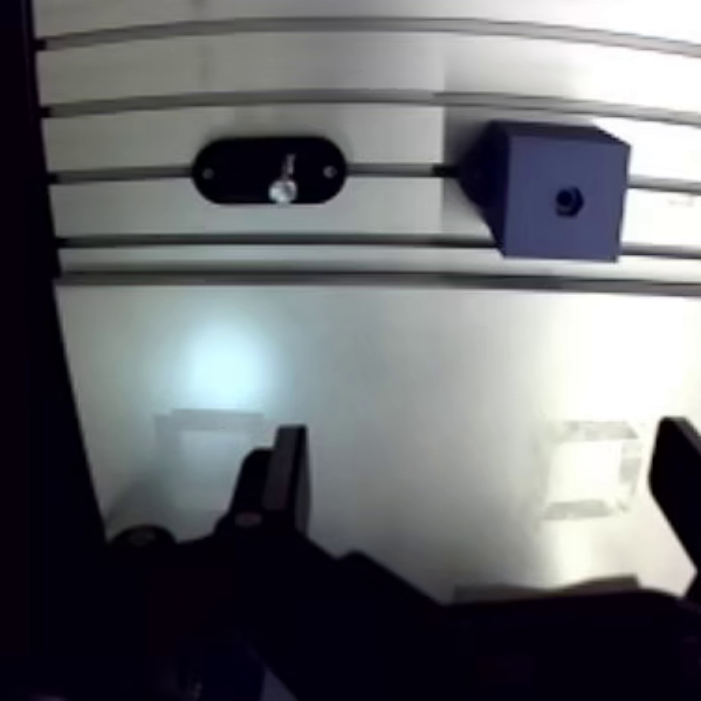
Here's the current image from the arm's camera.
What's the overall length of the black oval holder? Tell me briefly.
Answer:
Maybe 0.105 m.
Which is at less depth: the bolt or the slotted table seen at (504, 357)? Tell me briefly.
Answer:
The bolt, it seems.
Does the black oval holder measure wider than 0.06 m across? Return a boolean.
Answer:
false
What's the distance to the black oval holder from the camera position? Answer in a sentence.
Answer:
It's roughly 0.460 m from the lens.
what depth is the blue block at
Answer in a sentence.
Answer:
Its depth is about 0.410 m.
